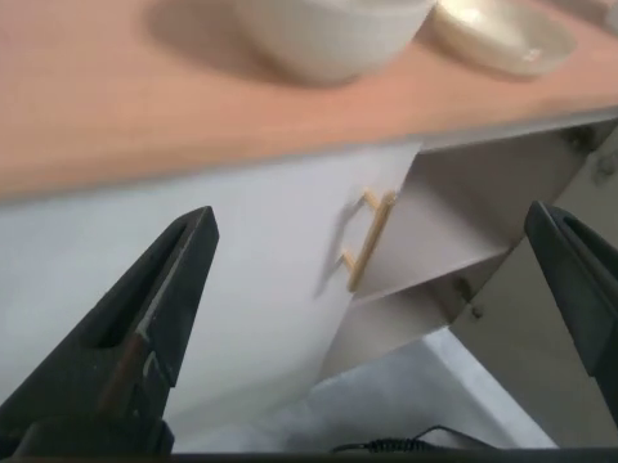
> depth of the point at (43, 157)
Approx. 19.5cm.
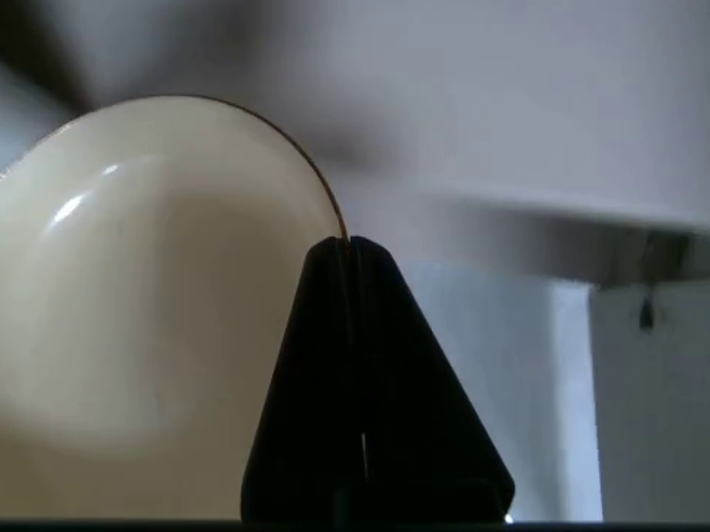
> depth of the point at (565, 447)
Approx. 63.8cm.
